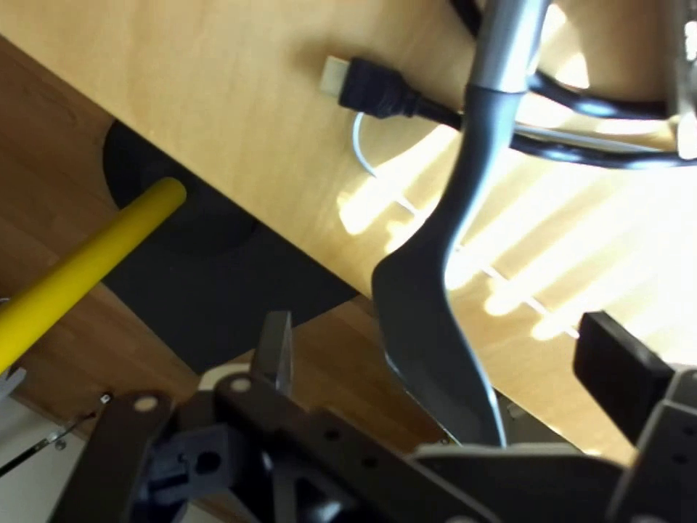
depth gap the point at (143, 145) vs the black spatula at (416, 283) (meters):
0.88
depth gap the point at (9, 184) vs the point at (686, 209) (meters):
1.00
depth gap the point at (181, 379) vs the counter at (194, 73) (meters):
1.26
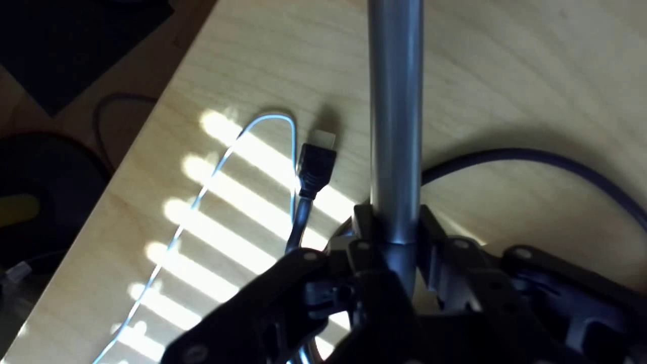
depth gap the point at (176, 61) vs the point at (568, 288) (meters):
0.82
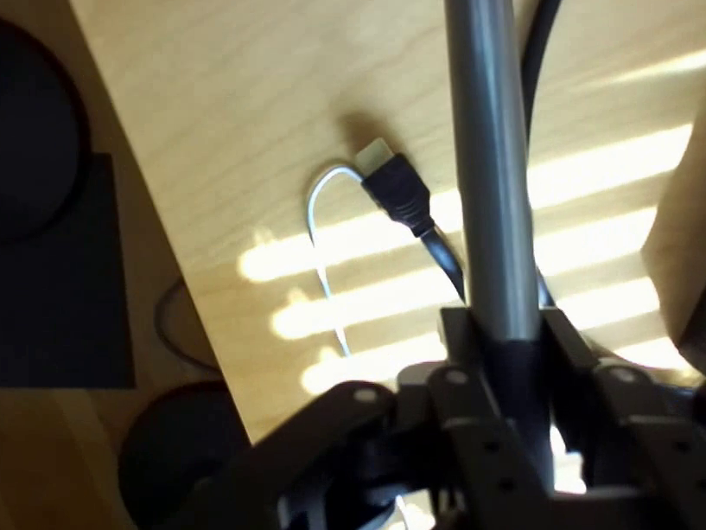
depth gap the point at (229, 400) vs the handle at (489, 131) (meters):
0.93
